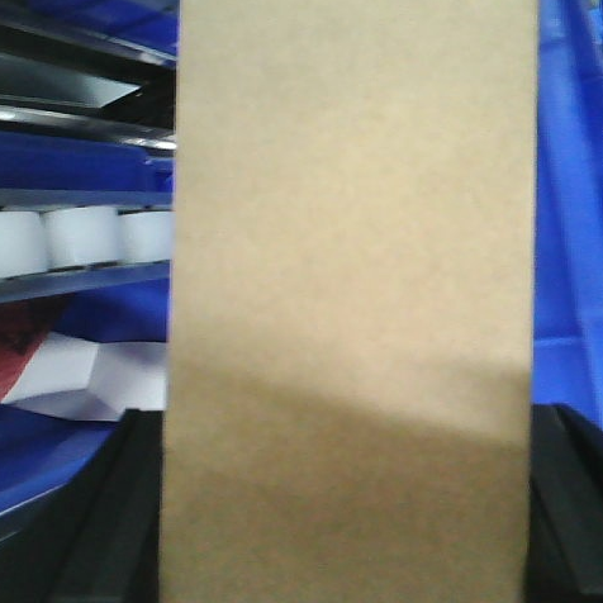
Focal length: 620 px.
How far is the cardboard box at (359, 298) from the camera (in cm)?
8.8
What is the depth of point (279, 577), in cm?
8.6
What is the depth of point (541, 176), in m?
0.286
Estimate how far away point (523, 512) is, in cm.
8.5
